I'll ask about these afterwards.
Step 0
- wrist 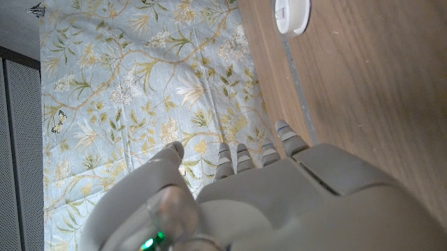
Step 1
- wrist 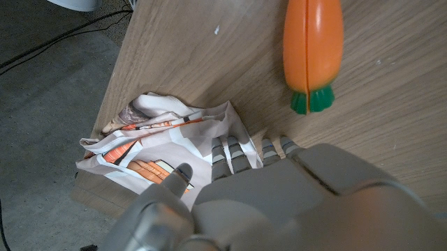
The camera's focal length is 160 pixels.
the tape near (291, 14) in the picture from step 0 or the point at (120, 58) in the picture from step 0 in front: The tape near (291, 14) in the picture from step 0
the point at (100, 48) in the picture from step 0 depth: 0.63 metres
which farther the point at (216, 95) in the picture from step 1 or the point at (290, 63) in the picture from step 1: The point at (216, 95) in the picture from step 1
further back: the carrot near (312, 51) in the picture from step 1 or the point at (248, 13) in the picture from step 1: The point at (248, 13) in the picture from step 1
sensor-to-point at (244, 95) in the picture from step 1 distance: 0.17 metres
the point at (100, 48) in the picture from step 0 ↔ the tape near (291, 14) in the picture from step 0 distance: 0.74 metres
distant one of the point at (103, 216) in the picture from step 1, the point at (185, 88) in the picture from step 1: The point at (103, 216) in the picture from step 1
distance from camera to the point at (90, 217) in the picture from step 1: 0.70 metres
